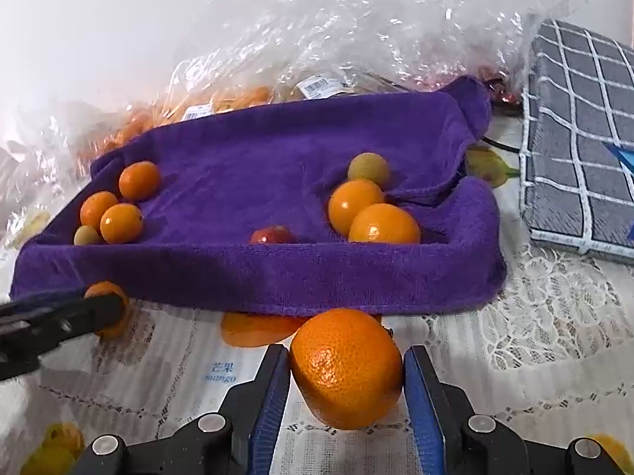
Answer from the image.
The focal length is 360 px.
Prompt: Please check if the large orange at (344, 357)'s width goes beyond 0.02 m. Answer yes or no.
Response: yes

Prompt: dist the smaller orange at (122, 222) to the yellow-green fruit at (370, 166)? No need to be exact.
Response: 0.19 m

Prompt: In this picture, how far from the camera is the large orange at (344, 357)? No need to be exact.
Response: 0.11 m

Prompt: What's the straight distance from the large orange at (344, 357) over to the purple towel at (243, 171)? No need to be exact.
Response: 0.23 m

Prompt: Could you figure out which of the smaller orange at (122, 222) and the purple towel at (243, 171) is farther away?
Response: the purple towel

